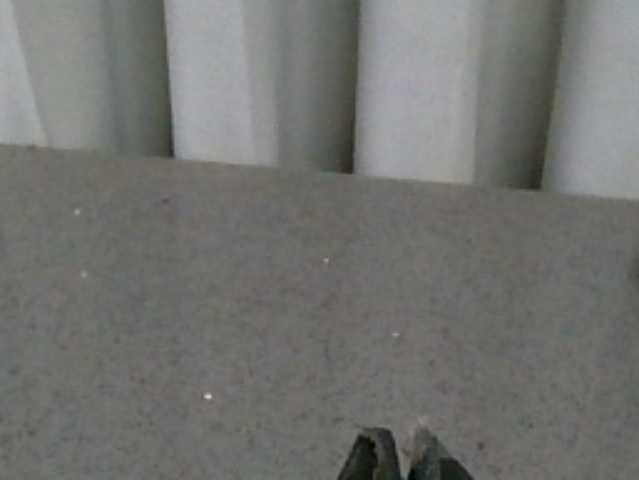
I'm checking: point 65,13 further than 16 inches from the camera? Answer yes or no.
Yes

Point 384,230 or point 23,404, farther from camera?
point 384,230

which one closer to camera, point 103,294 or point 441,150?
point 103,294

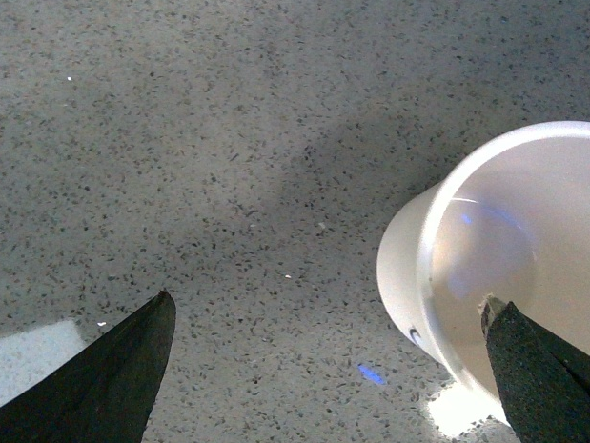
I'm checking: point 169,181 further than 20 inches from the camera? Answer yes or no.
No

Point 287,414 or point 279,50, farther from camera?
point 279,50

which one closer to camera, point 557,237 or point 501,18?
point 557,237

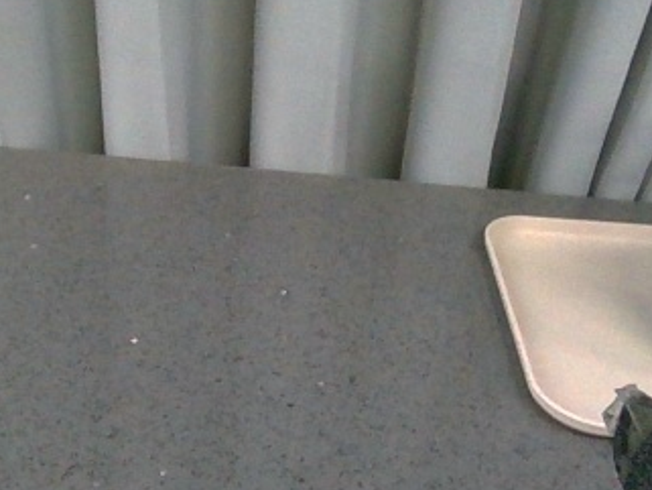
I'm checking: point 19,196 further than 31 inches from the camera? Answer yes or no.
No

Point 646,255 or point 486,352, farther from camera?
point 646,255

which one closer to camera, point 539,371 or point 319,458?
point 319,458

